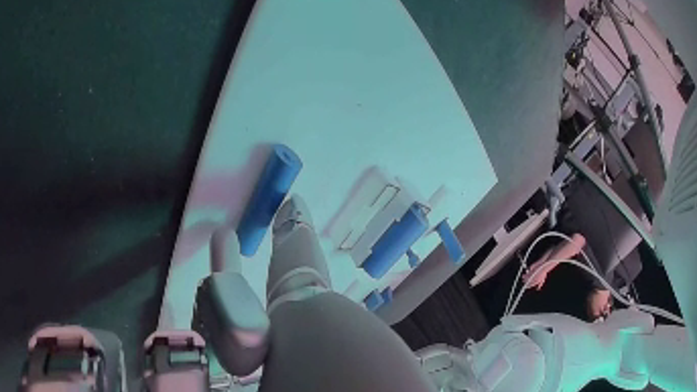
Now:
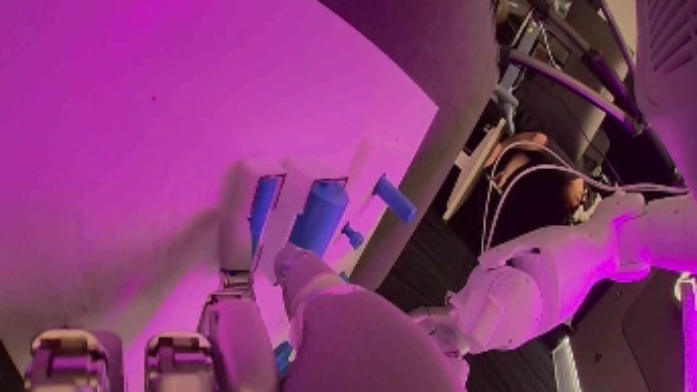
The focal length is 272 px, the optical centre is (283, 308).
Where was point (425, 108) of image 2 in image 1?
[487, 175]
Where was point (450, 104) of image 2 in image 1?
[506, 180]
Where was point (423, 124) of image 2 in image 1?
[482, 189]
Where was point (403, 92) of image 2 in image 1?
[478, 159]
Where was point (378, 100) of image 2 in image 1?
[462, 159]
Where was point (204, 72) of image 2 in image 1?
[388, 98]
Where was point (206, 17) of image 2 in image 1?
[403, 68]
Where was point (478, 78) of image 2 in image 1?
[535, 164]
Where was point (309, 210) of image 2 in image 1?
[406, 218]
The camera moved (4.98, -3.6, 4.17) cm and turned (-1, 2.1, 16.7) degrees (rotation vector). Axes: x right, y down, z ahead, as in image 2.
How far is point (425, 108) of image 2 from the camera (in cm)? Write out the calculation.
In image 1: (487, 175)
Lens distortion: too large to triangulate
Depth ≈ 23.2 cm
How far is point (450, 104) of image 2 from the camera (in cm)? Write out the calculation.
In image 1: (506, 180)
Lens distortion: too large to triangulate
Depth ≈ 28.9 cm
